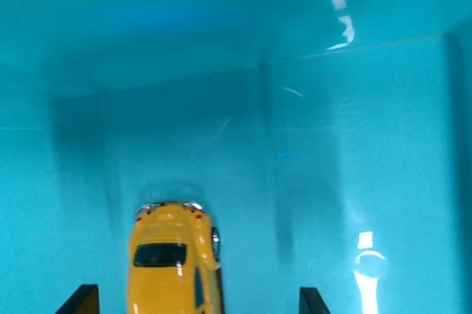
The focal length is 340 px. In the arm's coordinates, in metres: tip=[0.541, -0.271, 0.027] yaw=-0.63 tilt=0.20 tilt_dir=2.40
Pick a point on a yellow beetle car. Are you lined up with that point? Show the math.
Yellow beetle car: at (176, 310)
Spot straight below the gripper: (207, 284)
Offset right in the image: about -0.013 m
Offset up in the image: about -0.007 m
Image right, in the arm's axes = (cos(yaw), sin(yaw)) = (cos(-0.63), sin(-0.63)) = (0.808, -0.589)
Image up, in the arm's axes = (-sin(yaw), cos(yaw)) = (0.589, 0.808)
Move = offset right * image right + offset up * image up = -0.013 * (0.808, -0.589) + (-0.007) * (0.589, 0.808) = (-0.015, 0.002) m
Goal = tip + move = (0.541, -0.271) + (-0.015, 0.002) = (0.526, -0.269) m
Length of the move = sqrt((-0.015)^2 + 0.002^2) = 0.015 m
Lined up (within 0.02 m)? 0.015 < 0.02, so yes
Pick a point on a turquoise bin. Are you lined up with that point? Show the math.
Turquoise bin: at (316, 98)
Spot straight below the gripper: (207, 284)
Offset right in the image: about 0.053 m
Offset up in the image: about 0.094 m
Image right, in the arm's axes = (cos(yaw), sin(yaw)) = (cos(-0.63), sin(-0.63)) = (0.808, -0.589)
Image up, in the arm's axes = (-sin(yaw), cos(yaw)) = (0.589, 0.808)
Move = offset right * image right + offset up * image up = 0.053 * (0.808, -0.589) + 0.094 * (0.589, 0.808) = (0.098, 0.045) m
Goal = tip + move = (0.541, -0.271) + (0.098, 0.045) = (0.639, -0.226) m
Length of the move = sqrt(0.098^2 + 0.045^2) = 0.108 m
Lined up (within 0.02 m)? 0.108 >= 0.02, so no
